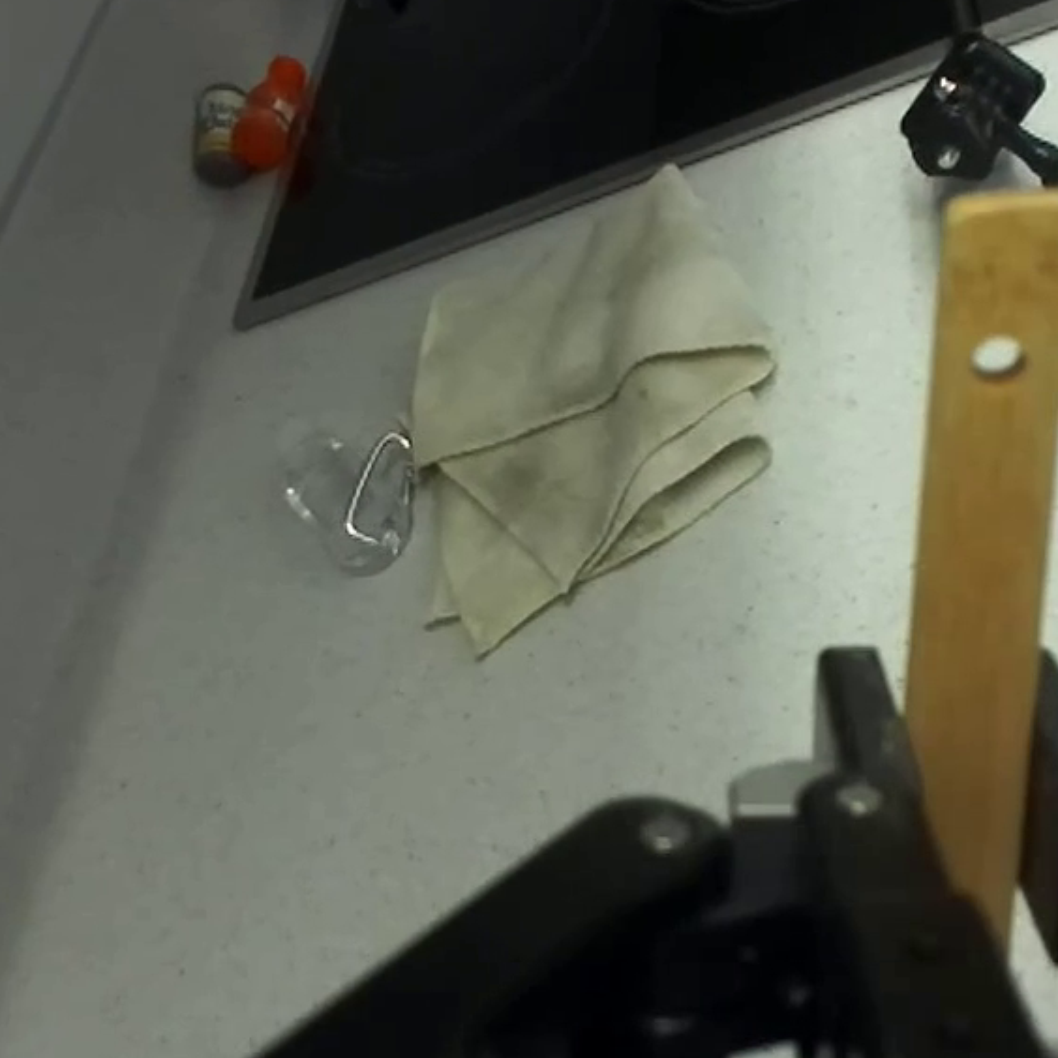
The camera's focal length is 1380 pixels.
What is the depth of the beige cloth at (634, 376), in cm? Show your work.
Physical size ≈ 14.6 cm
Edge pixels: (430, 490), (754, 311)
Apparent size = √((754 − 430)² + (490 − 311)²) = 370 px
Distance = focal length × physical size ÷ apparent size = 1380 × 14.6 ÷ 370 = 54.5 cm
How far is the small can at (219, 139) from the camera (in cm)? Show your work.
Physical size ≈ 6.2 cm
Edge pixels: (217, 83), (222, 186)
Apparent size = √((222 − 217)² + (186 − 83)²) = 103 px
Distance = focal length × physical size ÷ apparent size = 1380 × 6.2 ÷ 103 = 83.1 cm
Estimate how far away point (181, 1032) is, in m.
0.46
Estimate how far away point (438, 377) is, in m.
0.57
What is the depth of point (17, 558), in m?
0.62
